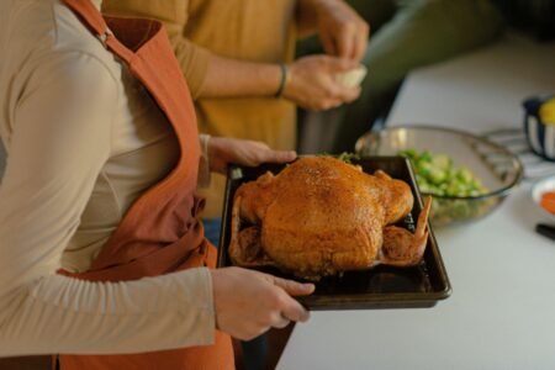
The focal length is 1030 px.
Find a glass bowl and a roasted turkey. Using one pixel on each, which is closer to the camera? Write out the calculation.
Glass bowl: pixel (461, 156), depth ≈ 202.6 cm
Roasted turkey: pixel (326, 221), depth ≈ 148.6 cm
Depths: 148.6 < 202.6
Closer to the camera: roasted turkey
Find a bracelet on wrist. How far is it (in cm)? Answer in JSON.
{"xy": [283, 80], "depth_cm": 202.9}
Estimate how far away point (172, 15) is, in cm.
180.2
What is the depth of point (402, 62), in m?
2.475
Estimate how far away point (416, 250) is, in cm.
149.3
